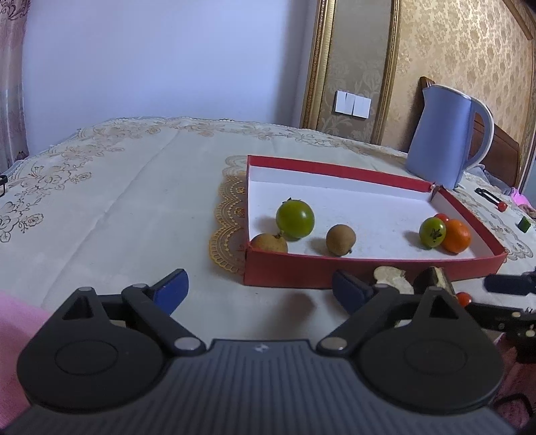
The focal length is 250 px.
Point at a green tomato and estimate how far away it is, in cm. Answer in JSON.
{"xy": [294, 216], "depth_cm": 21.2}
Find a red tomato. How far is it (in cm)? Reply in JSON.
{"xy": [464, 298], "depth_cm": 14.1}
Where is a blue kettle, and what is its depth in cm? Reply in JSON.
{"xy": [438, 156], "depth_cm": 44.4}
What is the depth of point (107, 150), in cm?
38.3
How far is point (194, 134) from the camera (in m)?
0.502
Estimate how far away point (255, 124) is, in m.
0.651
